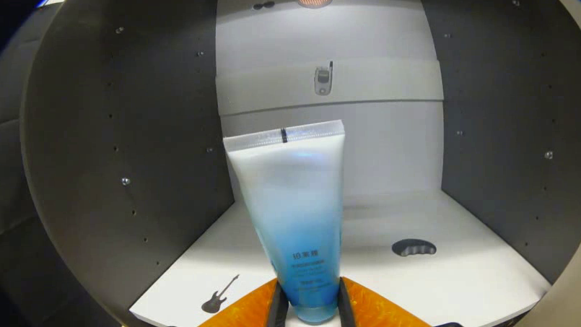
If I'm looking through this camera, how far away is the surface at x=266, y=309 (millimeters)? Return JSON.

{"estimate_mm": 95}

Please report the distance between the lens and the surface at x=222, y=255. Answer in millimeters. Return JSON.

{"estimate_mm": 235}

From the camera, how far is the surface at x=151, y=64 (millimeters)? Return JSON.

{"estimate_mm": 200}

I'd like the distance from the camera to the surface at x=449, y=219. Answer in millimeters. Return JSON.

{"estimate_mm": 236}

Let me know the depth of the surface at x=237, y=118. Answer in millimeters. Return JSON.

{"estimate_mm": 352}

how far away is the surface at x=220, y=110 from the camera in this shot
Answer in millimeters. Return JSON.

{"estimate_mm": 352}

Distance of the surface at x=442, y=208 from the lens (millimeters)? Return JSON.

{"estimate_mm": 264}

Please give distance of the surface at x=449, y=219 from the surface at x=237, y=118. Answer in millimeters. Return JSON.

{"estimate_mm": 346}

